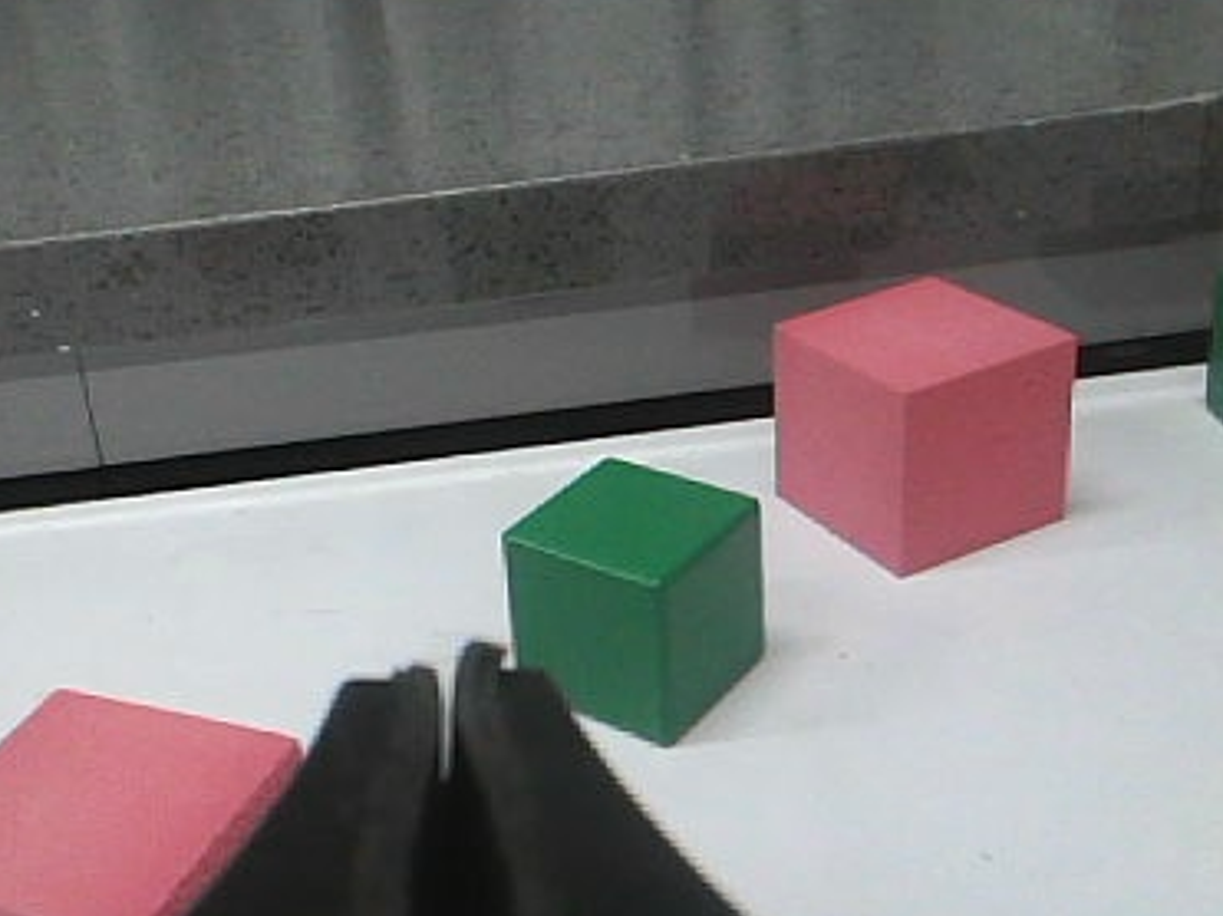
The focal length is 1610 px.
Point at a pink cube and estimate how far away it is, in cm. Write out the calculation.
Position in the image: (924, 420)
Opposite edges: (776, 425), (1069, 425)
Size in pixels = 1069 - 776 = 293 px
Physical size ~ 8.3 cm
Distance = focal length * physical size / size in pixels = 1610 * 8.3 / 293 = 45.6 cm
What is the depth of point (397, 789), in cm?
10.2
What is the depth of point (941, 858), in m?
0.363
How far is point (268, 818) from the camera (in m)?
0.097
